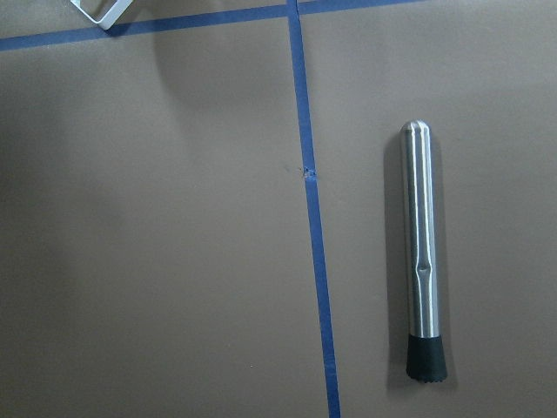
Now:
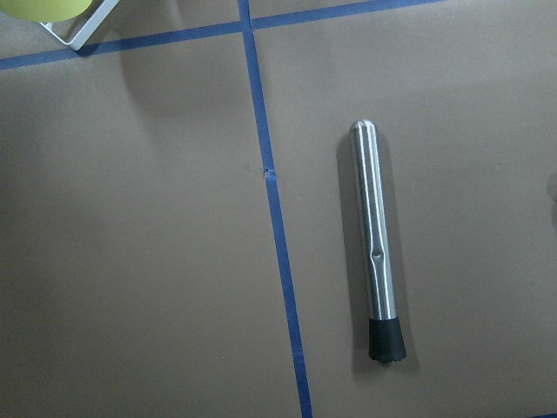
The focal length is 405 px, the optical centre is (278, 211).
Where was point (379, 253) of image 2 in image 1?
[426, 267]
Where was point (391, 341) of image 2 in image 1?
[432, 361]
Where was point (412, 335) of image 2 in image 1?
[453, 353]
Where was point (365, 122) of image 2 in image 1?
[418, 123]
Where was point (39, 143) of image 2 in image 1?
[63, 129]
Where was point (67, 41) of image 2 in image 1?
[96, 19]
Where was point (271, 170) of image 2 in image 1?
[312, 170]
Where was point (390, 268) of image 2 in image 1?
[436, 283]
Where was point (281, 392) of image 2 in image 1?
[310, 405]
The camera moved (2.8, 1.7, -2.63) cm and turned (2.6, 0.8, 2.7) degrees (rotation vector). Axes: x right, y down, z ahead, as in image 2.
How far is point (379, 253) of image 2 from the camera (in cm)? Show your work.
Match in image 1: (426, 267)
Lens distortion: small
Corrected for the turn = (426, 267) rotated by (-2.6, -0.8, -2.7) degrees = (424, 279)
Parallax in x = 424 − 379 = 45 px
Pixels from centre = 424 − 278 = 146 px
Depth = (focal length × move right − pixels from centre × move ahead) ÷ parallax = (405 × 2.8 − 146 × (-2.63)) ÷ 45 = (1134 − (-383.98)) ÷ 45 = 1517.98 ÷ 45 = 33.7 cm
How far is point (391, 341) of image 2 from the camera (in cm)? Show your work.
Match in image 1: (432, 361)
Lens distortion: small
Corrected for the turn = (432, 361) rotated by (-2.6, -0.8, -2.7) degrees = (436, 374)
Parallax in x = 436 − 391 = 45 px
Pixels from centre = 436 − 278 = 158 px
Depth = (focal length × move right − pixels from centre × move ahead) ÷ parallax = (405 × 2.8 − 158 × (-2.63)) ÷ 45 = (1134 − (-415.54)) ÷ 45 = 1549.54 ÷ 45 = 34.4 cm
